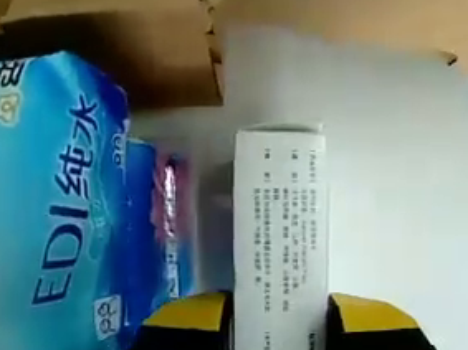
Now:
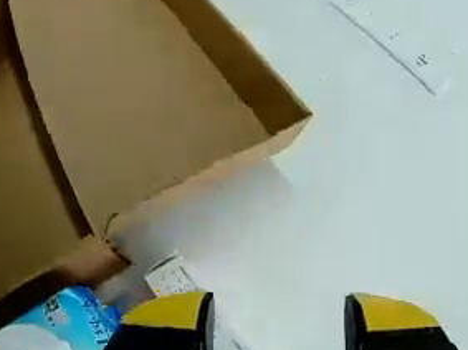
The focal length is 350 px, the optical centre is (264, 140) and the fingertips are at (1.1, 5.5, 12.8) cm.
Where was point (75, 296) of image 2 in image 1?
[73, 82]
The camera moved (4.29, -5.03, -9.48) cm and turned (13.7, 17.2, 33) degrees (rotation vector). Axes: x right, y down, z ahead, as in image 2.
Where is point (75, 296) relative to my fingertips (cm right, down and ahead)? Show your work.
Match in image 1: (73, 82)
Lens distortion: too large to triangulate
Depth ≈ 14.2 cm
Right of the camera ≈ -9.4 cm
Down from the camera ≈ 7.7 cm
Offset = (right, down, depth) - fingertips = (-9.4, 7.7, 14.2) - (1.1, 5.5, 12.8) = (-10.5, 2.2, 1.4) cm
If I closed now, would that point be between the fingertips? no
